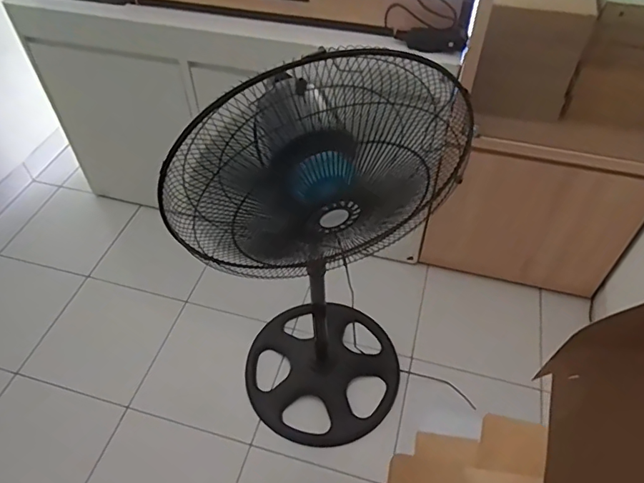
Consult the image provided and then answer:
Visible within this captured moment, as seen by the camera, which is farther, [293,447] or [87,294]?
[87,294]

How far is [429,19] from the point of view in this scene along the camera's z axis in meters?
1.290

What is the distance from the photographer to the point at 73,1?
1595 mm

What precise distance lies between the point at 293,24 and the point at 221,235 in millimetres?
904

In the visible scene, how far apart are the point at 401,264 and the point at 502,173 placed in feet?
1.631

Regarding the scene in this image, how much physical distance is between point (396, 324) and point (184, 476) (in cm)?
80.1

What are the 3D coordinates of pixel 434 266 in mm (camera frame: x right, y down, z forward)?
(414, 94, 1839)

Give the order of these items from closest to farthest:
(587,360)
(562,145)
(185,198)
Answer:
(587,360), (185,198), (562,145)

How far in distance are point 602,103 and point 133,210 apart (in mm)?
1675

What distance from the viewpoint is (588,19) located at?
3.992 feet

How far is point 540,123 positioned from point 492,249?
0.479 metres

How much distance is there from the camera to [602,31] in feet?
4.043

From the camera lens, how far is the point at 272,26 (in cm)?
154.6

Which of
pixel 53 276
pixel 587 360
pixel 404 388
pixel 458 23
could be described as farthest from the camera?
pixel 53 276

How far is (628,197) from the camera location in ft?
4.609

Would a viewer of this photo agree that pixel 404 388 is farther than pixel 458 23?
Yes

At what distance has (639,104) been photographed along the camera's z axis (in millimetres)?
1344

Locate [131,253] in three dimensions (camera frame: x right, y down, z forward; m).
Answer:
(-0.722, 0.045, 1.871)

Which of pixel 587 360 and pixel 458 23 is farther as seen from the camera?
pixel 458 23

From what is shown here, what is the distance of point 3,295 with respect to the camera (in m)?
1.796

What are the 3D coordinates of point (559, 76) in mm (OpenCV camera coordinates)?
(626, -435, 1316)

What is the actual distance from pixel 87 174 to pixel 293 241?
6.035 feet

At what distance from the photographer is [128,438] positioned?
1.482 meters
